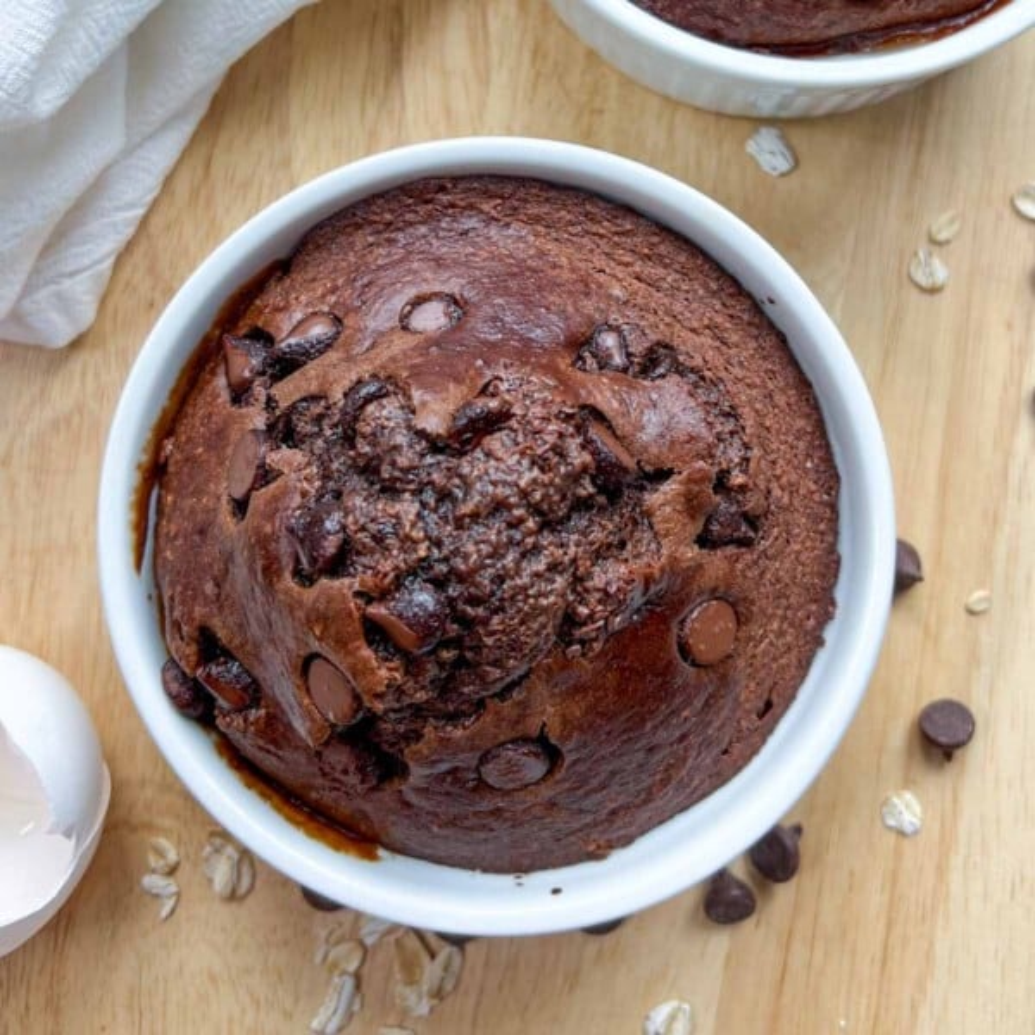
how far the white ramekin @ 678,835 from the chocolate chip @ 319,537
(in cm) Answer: Roughly 6.6 centimetres.
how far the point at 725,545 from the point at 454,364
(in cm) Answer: Roughly 4.0 centimetres.
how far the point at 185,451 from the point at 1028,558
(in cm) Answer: Roughly 12.0 centimetres.
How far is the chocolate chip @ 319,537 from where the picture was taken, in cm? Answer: Roughly 23.9 centimetres.
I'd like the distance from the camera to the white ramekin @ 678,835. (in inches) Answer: Roughly 10.7 inches.
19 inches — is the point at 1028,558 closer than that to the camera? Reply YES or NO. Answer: YES.
